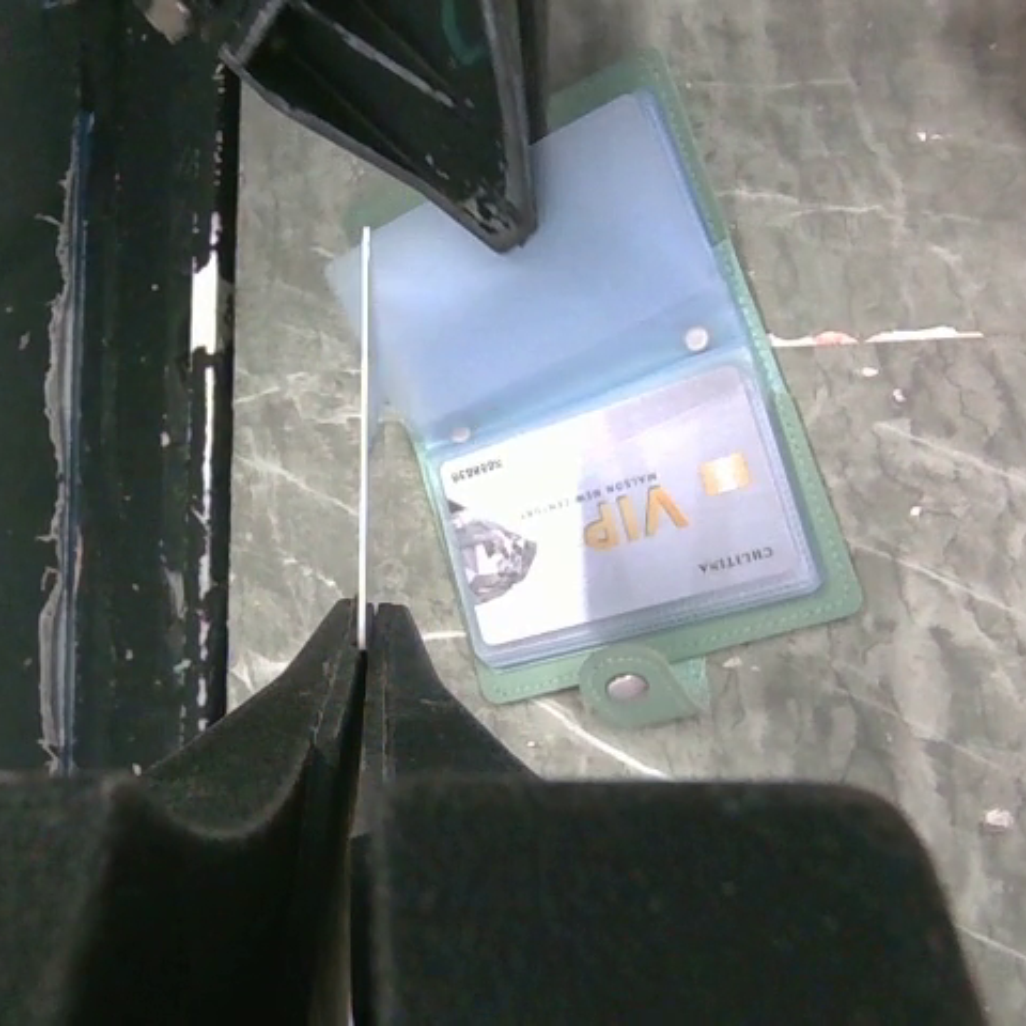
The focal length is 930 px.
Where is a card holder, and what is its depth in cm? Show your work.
Pixel: (580, 383)
Edges: (423, 475), (768, 346)
Size in the image = sqrt((768 - 423)^2 + (475 - 346)^2) = 368 px
True size ≈ 10.0 cm
Distance from the camera = focal length * true size / size in the image = 930 * 10.0 / 368 = 25.3 cm
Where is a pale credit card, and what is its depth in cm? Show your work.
Pixel: (625, 511)
Edges: (460, 569), (784, 473)
Size in the image = sqrt((784 - 460)^2 + (569 - 473)^2) = 338 px
True size ≈ 9.1 cm
Distance from the camera = focal length * true size / size in the image = 930 * 9.1 / 338 = 25.0 cm
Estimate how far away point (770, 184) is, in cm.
24.2
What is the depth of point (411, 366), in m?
0.275
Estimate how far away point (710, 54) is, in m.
0.248
